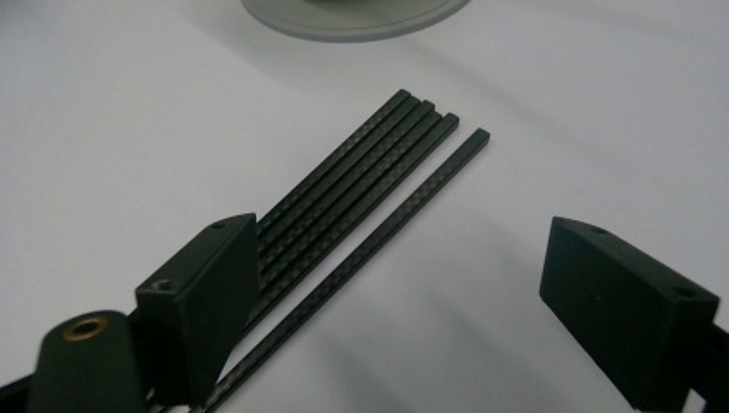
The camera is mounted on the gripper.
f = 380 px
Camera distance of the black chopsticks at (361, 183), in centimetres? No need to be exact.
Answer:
15 centimetres.
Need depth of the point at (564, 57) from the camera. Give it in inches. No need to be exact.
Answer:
7 inches.
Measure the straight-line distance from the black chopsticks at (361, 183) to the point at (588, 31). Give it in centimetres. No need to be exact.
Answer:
15 centimetres.
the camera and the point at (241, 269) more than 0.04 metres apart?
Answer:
Yes.
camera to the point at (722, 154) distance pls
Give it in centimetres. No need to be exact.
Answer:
15 centimetres.
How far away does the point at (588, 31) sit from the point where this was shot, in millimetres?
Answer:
194 millimetres.
